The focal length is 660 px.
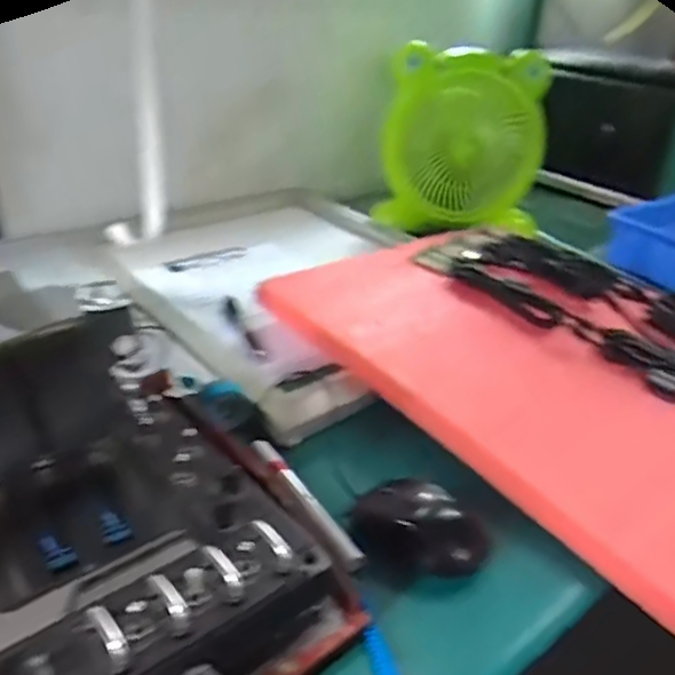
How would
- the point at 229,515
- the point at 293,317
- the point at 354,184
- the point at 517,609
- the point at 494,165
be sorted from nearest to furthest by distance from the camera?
the point at 229,515, the point at 517,609, the point at 293,317, the point at 494,165, the point at 354,184

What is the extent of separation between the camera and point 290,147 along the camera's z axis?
1.08 m

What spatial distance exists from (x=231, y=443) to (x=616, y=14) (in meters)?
1.45

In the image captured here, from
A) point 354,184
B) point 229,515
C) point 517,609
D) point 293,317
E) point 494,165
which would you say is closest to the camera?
point 229,515

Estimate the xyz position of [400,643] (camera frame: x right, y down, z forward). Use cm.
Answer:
(4.5, 21.5, 46.1)

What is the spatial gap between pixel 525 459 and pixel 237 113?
714mm

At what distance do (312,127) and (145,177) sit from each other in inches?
25.08

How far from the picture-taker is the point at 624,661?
127.2 cm

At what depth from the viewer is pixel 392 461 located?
0.53 m

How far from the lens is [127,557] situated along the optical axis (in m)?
0.37

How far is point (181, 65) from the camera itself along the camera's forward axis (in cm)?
106.7

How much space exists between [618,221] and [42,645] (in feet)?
2.98

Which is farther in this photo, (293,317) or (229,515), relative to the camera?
(293,317)

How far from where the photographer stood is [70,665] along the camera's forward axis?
307mm

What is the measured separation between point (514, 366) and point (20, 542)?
20.58 inches

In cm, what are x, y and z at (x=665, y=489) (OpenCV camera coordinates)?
(33.3, 15.4, 66.7)

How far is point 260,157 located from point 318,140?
105 mm

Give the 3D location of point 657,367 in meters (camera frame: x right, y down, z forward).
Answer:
(0.315, 0.030, 0.646)

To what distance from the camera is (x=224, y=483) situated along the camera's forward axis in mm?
416

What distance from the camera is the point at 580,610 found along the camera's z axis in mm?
453

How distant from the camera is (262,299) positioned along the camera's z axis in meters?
0.70

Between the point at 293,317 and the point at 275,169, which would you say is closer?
the point at 293,317
